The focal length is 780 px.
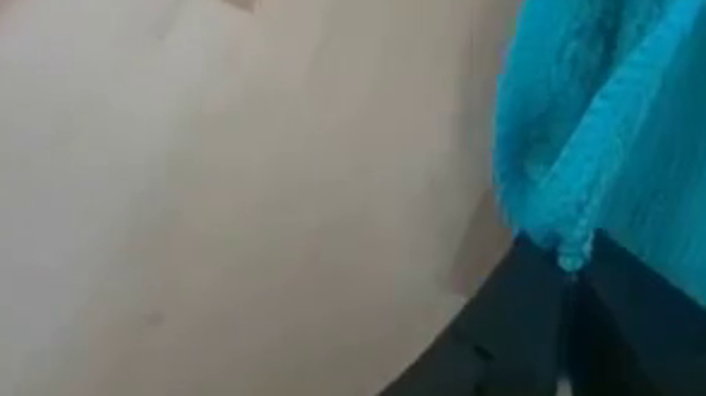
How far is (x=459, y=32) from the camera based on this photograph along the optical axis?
123 millimetres

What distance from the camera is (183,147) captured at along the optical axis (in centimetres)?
11.6

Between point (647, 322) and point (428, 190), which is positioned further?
point (428, 190)

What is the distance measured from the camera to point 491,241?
11.7 cm

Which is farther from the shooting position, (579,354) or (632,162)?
(632,162)

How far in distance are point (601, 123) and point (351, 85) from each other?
38 millimetres

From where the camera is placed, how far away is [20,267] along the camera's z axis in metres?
0.111

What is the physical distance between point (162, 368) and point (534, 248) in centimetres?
5.1

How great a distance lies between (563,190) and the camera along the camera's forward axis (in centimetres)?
10.7

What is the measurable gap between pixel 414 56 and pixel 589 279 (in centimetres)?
5.1

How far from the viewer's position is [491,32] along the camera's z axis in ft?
0.405

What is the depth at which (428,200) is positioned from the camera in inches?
4.62

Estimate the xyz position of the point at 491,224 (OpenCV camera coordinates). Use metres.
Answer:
(0.021, 0.004, 0.117)

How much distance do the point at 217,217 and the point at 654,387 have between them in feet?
0.226

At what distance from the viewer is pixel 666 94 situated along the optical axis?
0.119 meters

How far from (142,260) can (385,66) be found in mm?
45

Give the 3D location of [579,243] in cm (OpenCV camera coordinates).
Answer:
(2.9, 0.6, 9.8)

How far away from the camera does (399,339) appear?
0.371ft

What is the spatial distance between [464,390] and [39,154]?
0.075 m

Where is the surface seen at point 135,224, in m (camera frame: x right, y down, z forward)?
(-0.029, 0.003, 0.113)

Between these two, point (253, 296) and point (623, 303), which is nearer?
point (623, 303)
